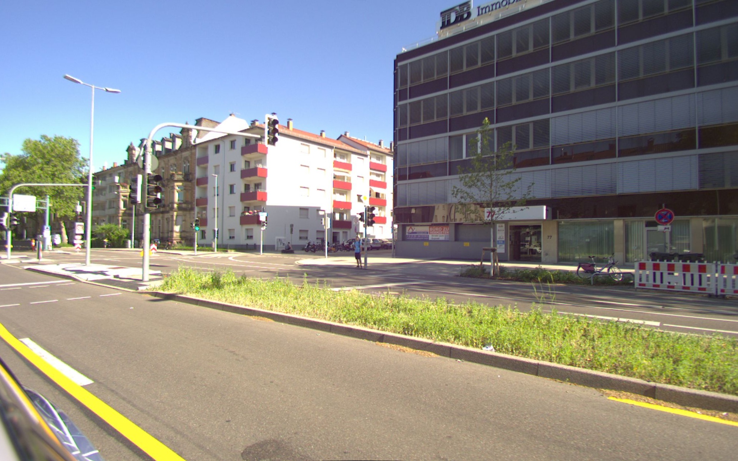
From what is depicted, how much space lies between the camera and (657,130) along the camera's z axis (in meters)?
21.5

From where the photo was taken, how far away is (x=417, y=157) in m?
30.9

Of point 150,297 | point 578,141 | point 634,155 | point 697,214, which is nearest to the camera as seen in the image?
point 150,297

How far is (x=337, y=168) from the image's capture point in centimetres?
5400

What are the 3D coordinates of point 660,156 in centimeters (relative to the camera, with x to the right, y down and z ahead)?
(1649, -394, 2124)

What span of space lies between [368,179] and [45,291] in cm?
4964

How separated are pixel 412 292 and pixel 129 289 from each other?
8.15m

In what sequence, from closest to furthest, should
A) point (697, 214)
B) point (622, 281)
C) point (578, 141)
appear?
point (622, 281)
point (697, 214)
point (578, 141)

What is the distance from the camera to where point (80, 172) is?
7394cm

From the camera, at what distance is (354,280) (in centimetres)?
1500

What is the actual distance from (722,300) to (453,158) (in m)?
20.1

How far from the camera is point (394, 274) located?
63.9 feet

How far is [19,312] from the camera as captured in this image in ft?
25.9

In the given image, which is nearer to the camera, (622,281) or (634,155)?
(622,281)

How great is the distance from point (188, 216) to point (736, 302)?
55.7m

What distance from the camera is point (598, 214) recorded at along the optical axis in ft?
76.1

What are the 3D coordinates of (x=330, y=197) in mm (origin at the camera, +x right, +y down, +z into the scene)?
(-4569, -4245, 53117)

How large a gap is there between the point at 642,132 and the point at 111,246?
70.6 meters

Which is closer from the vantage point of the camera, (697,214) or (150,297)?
(150,297)

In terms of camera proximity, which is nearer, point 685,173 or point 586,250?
point 685,173

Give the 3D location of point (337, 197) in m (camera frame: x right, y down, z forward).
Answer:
(-3.71, -4.42, 55.42)

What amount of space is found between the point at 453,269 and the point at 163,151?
55878 mm

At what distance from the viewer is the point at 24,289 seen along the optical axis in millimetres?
11852
